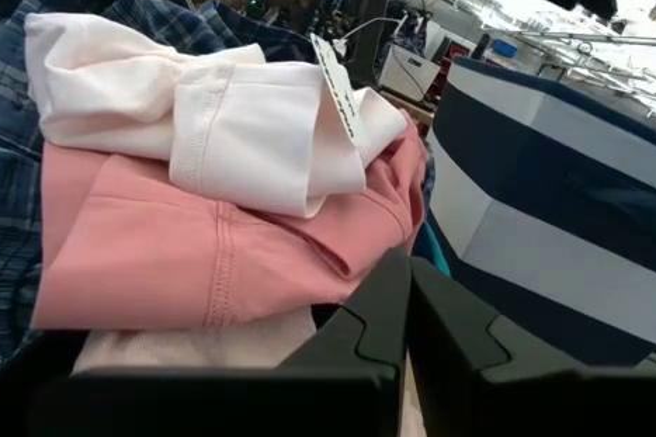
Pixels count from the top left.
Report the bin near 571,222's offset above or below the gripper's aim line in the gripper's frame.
0.090 meters down
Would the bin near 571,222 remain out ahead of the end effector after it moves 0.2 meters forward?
yes
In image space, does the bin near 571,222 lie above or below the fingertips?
above
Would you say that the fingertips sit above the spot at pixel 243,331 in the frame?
yes
